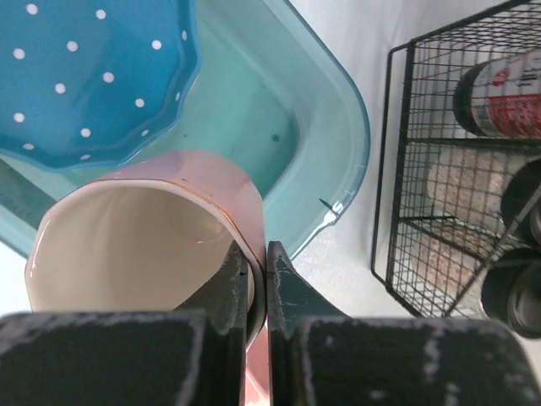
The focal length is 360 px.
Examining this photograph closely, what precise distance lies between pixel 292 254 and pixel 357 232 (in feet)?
0.396

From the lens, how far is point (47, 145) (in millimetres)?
281

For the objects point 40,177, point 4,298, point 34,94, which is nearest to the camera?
point 34,94

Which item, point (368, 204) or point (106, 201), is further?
point (368, 204)

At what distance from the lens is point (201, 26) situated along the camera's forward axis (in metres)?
0.309

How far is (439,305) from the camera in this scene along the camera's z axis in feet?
1.020

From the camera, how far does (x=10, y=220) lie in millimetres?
252

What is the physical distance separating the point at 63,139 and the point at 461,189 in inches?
12.84

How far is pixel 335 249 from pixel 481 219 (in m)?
0.143

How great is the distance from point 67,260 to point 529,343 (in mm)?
540

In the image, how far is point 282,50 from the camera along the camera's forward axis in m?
0.274

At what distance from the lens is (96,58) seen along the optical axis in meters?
0.277

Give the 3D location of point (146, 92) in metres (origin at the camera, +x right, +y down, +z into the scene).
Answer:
(-0.099, -0.088, 0.289)

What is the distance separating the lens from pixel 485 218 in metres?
0.279

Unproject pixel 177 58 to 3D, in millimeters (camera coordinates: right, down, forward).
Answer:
(-74, -115, 288)

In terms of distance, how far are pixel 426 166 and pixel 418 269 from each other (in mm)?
98

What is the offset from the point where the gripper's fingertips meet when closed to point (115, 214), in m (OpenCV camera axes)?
(-0.060, -0.014, 0.000)

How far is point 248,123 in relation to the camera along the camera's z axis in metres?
0.338

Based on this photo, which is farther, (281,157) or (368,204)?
(368,204)

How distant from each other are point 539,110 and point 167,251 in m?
0.254

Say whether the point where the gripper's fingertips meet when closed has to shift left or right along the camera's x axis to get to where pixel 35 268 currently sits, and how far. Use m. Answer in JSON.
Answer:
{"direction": "left", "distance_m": 0.074}

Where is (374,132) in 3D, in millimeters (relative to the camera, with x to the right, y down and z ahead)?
(102, -70, 361)

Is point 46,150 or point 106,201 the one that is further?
point 46,150

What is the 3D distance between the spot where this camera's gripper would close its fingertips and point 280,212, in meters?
0.213

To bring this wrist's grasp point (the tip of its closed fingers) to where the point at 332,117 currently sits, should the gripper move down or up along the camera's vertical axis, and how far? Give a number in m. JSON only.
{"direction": "up", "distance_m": 0.086}

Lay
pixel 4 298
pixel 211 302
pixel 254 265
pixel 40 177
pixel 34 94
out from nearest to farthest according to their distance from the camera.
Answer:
1. pixel 211 302
2. pixel 254 265
3. pixel 34 94
4. pixel 40 177
5. pixel 4 298

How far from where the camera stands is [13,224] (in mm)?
253
